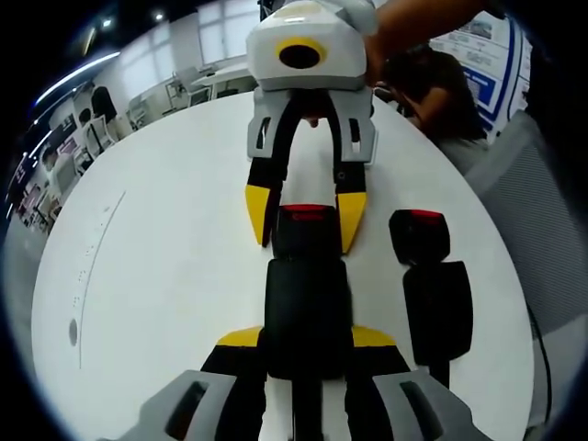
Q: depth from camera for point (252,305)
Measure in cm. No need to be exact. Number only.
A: 13
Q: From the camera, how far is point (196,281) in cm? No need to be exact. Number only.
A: 14
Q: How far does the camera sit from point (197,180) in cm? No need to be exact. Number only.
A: 22
